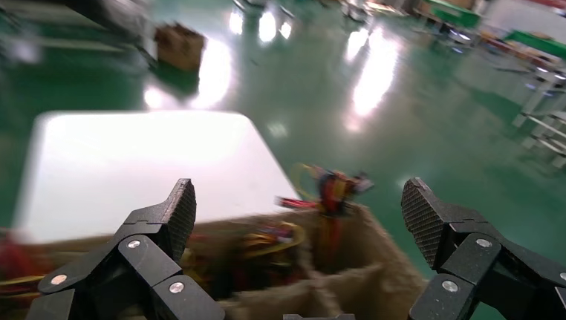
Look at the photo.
What's the camera's distance to the spot at (25, 263), in millimeters? Leave out the unit.
254
Estimate the distance that separates the spot at (34, 272) and the spot at (330, 217). I need it in millimeters. Leave out the unit.
304
Camera distance of the spot at (96, 173), in millimeters? Leave out the unit.
714
Which sits further from the lens, the spot at (307, 289) or the spot at (330, 217)?
spot at (330, 217)
What's the distance from my viewpoint to the spot at (34, 272), in millimeters? Leave out the unit.
258
